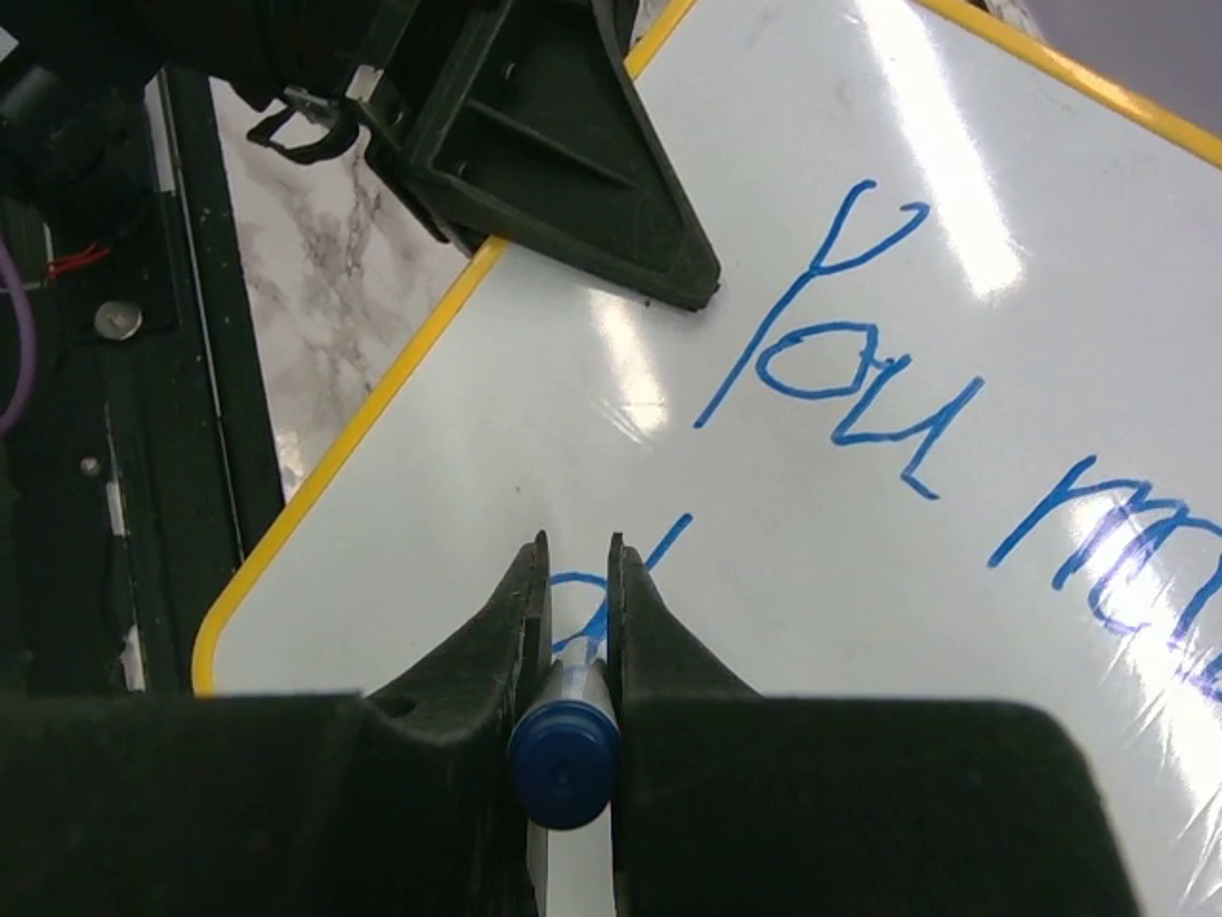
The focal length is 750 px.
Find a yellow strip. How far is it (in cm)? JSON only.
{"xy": [1152, 115], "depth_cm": 19.1}
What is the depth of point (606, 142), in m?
0.198
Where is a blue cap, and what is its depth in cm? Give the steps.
Position in the image: (566, 744)
Opposite edges: (564, 700), (564, 828)
Apparent size = 828 - 700 = 128 px
Physical size ~ 1.1 cm
Depth = focal length * physical size / apparent size = 750 * 1.1 / 128 = 6.4 cm
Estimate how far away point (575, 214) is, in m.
0.197
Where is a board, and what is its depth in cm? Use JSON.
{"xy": [913, 469], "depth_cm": 19.0}
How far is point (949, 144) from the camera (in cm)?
19.7
